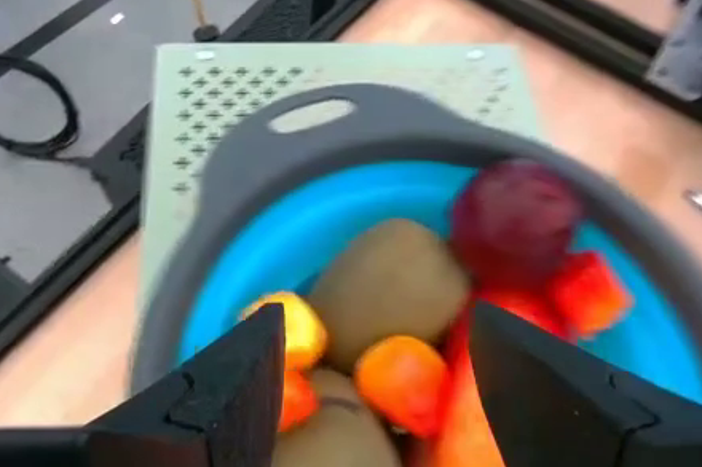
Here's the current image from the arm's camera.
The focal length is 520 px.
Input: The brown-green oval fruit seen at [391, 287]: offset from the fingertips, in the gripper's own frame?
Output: Right 1.4 centimetres, down 3.0 centimetres, forward 7.6 centimetres
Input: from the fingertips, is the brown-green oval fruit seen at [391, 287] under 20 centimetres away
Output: Yep
